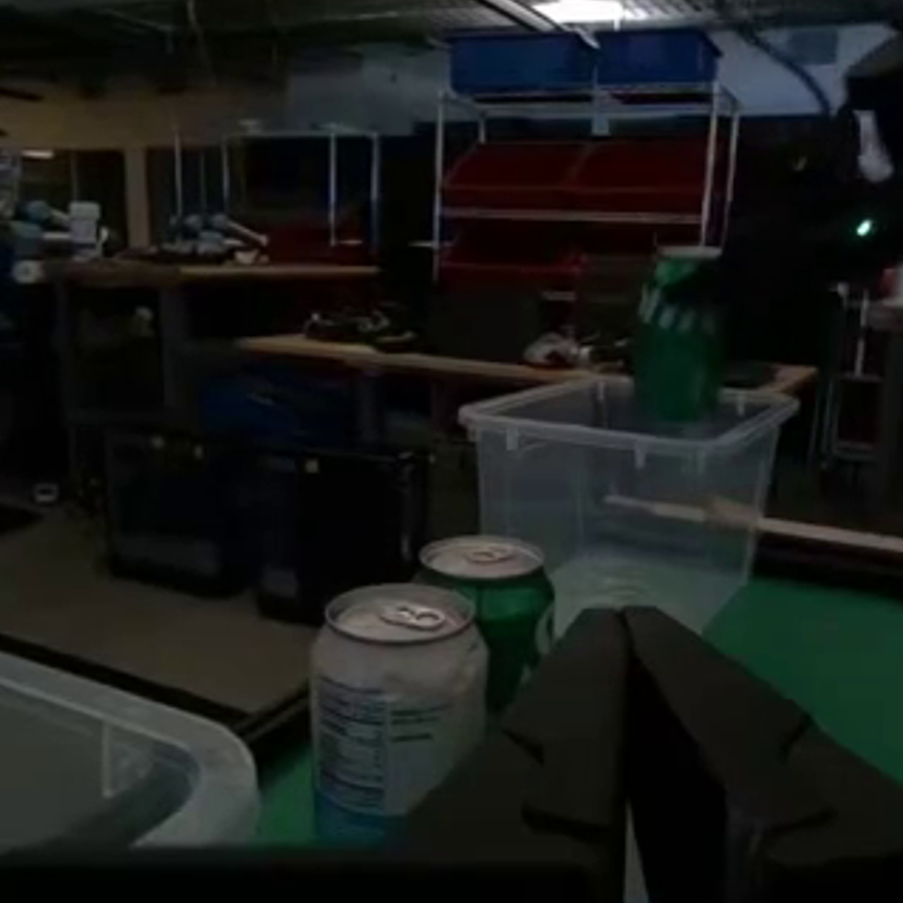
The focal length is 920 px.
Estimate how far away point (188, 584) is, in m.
3.03
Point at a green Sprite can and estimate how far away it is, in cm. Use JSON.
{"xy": [675, 346], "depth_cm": 65.3}
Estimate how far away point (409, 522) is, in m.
2.70
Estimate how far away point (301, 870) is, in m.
0.04
